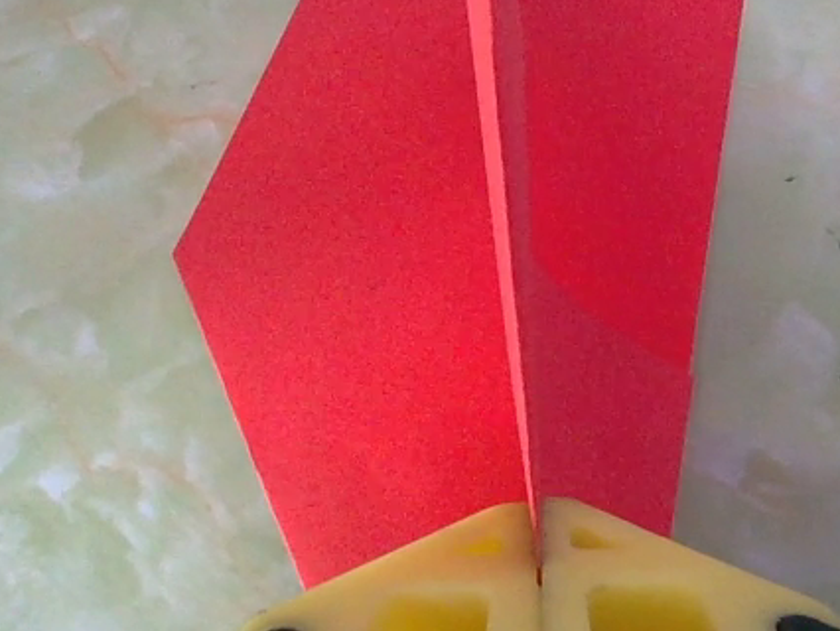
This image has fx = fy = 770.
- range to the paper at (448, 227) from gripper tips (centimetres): 7.0
